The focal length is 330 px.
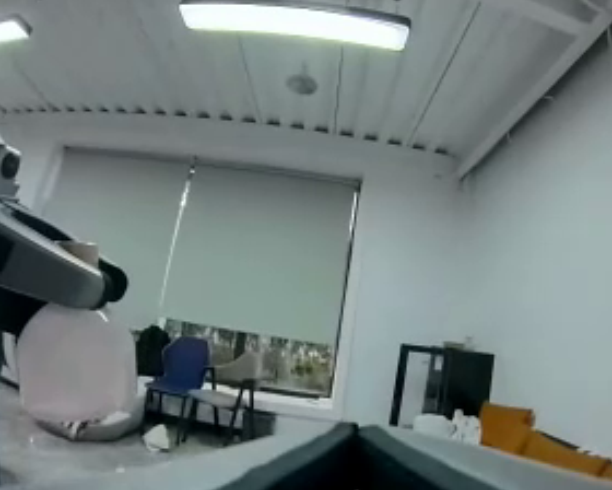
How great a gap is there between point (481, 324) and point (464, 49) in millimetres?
2196

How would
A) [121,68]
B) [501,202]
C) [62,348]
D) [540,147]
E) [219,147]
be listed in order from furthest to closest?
1. [219,147]
2. [121,68]
3. [501,202]
4. [540,147]
5. [62,348]

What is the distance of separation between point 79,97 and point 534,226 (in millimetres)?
4716

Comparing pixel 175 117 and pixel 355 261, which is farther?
pixel 175 117

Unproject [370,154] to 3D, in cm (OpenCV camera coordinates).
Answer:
(66.7, -96.6, 335.6)

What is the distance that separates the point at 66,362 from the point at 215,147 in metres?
3.59

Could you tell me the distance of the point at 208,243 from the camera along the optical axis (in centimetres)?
348.3

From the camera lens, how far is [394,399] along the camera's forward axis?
2042 millimetres

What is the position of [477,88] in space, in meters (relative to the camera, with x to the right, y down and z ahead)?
(1.333, -1.271, 2.263)

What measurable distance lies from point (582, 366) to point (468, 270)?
1.73m

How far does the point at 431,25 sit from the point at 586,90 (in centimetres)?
108.2

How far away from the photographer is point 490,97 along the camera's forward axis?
2309mm

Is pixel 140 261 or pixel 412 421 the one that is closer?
pixel 412 421

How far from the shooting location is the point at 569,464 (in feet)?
3.32

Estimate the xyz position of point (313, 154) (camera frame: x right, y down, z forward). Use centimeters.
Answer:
(7.0, -95.0, 337.9)

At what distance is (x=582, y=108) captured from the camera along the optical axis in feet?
5.05

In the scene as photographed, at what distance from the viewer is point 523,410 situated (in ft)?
5.32

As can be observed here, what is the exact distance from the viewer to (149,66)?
2.75 metres

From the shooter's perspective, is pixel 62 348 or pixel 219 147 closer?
pixel 62 348

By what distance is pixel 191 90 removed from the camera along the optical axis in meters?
3.05

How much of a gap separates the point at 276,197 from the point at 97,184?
87.74 inches

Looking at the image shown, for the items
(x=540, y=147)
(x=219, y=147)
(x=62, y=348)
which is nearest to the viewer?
(x=62, y=348)

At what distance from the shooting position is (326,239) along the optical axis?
3.42 meters
